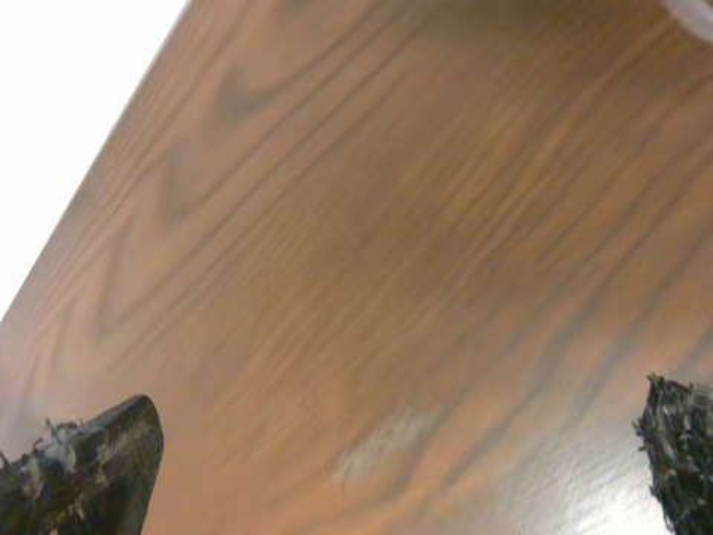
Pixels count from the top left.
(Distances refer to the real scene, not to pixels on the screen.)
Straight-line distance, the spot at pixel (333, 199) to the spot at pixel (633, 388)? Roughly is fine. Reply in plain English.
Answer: The spot at pixel (333, 199) and the spot at pixel (633, 388) are 18 centimetres apart.
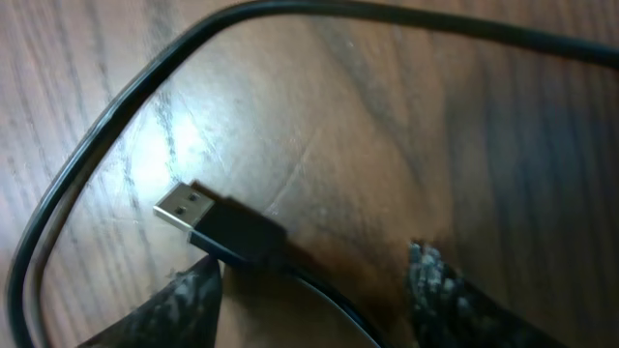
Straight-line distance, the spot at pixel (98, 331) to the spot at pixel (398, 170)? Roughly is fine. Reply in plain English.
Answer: The spot at pixel (98, 331) and the spot at pixel (398, 170) are 11 centimetres apart.
